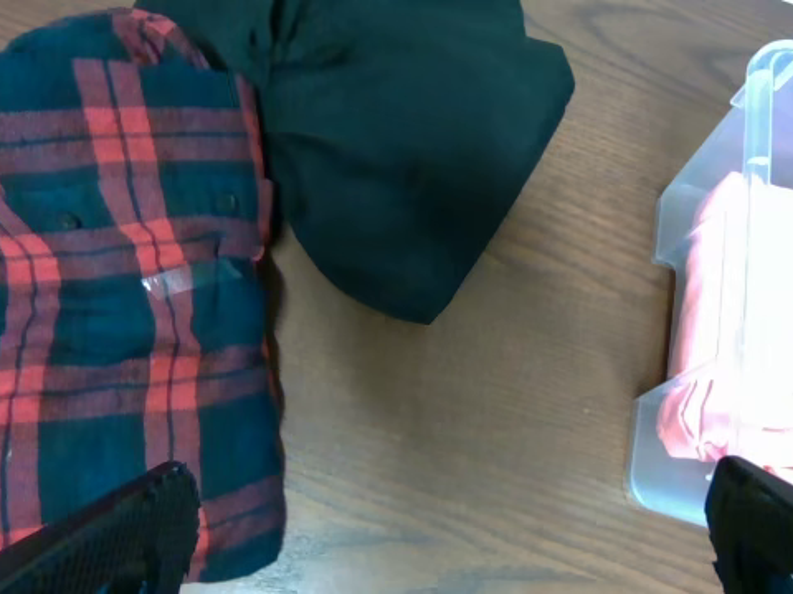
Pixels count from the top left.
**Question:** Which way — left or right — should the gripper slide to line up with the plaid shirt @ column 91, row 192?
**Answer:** left

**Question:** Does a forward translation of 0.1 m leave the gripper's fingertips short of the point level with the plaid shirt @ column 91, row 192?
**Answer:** yes

